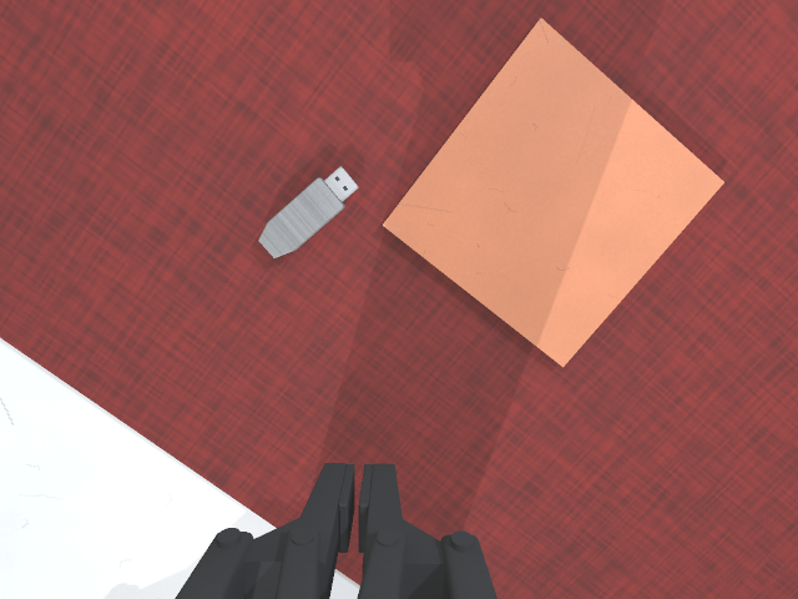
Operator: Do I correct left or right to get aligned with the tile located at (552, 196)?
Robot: right
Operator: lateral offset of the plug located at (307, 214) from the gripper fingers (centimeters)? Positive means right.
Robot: -1.7
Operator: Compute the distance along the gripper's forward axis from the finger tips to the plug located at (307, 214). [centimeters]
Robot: 2.5
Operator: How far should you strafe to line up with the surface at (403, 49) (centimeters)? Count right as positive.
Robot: 1.2
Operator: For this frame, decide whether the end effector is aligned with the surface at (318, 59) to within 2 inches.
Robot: no
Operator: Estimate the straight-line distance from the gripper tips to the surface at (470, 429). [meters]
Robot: 0.047
